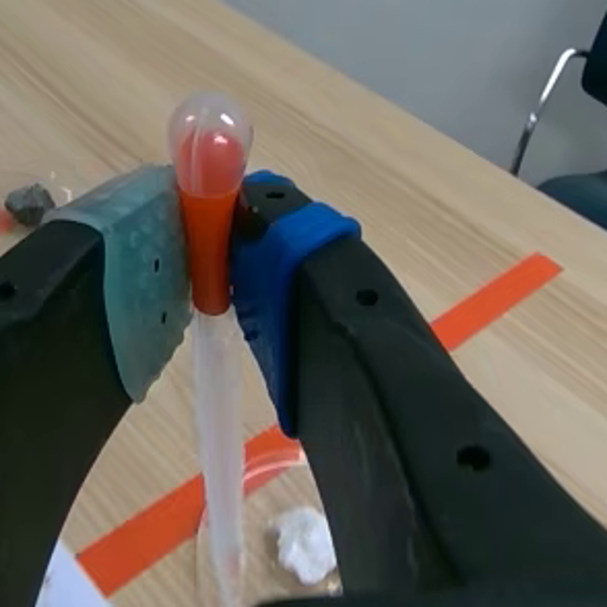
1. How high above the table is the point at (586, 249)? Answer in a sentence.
It's 0.0 cm up.
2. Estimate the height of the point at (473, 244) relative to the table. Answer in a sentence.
It's 0.0 cm up.
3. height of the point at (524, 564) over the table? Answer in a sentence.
It's 23.8 cm up.
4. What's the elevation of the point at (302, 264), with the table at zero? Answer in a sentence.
It's 22.7 cm up.
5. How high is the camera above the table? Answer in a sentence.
It's 28.8 cm up.
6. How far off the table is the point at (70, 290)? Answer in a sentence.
Its height is 22.4 cm.
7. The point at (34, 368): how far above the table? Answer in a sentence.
Its height is 22.2 cm.
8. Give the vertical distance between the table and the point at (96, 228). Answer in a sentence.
Its height is 22.4 cm.
